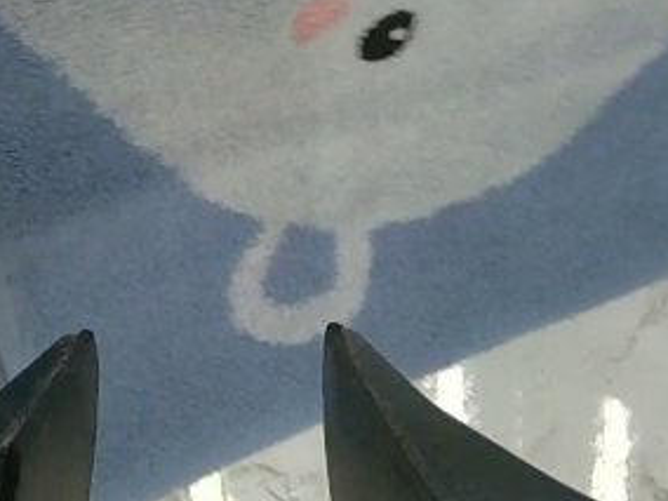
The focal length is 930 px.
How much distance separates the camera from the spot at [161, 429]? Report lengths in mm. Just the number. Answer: 208
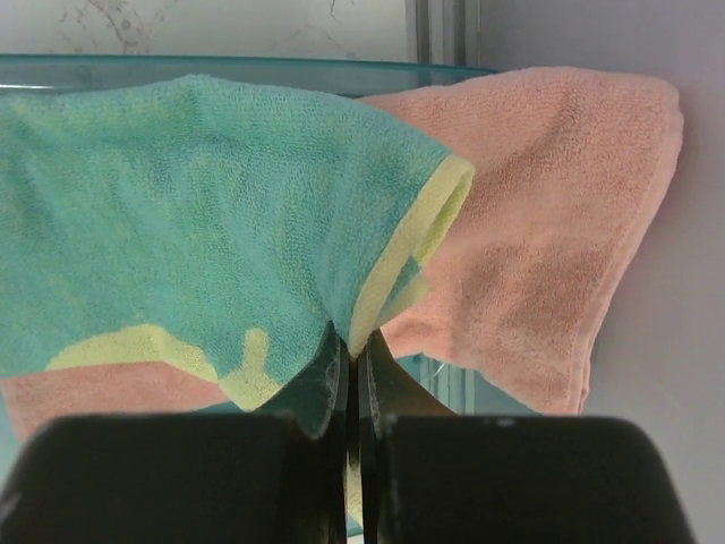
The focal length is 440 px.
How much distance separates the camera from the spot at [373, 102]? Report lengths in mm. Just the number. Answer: 176
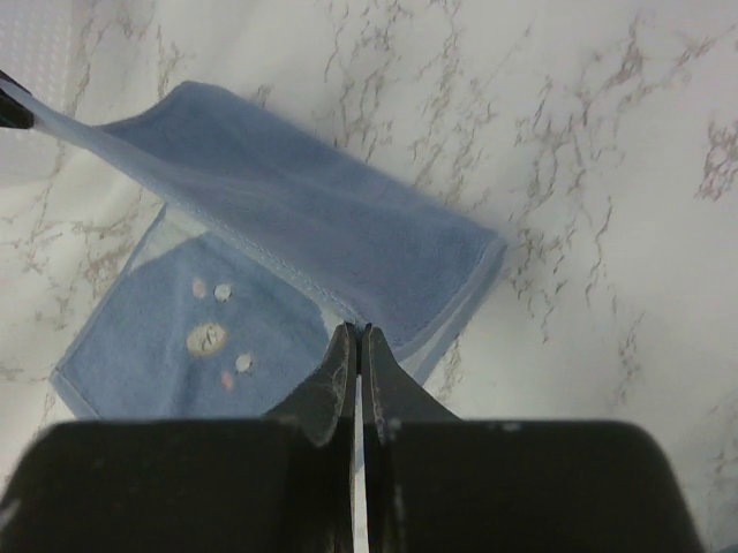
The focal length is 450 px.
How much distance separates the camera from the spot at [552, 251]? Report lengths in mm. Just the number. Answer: 278
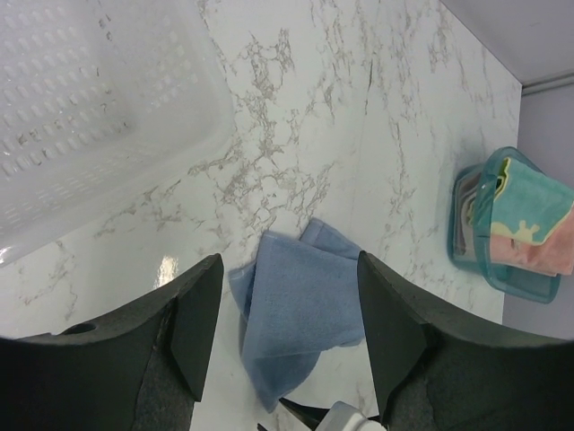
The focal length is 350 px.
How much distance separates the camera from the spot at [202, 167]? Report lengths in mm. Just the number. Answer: 357
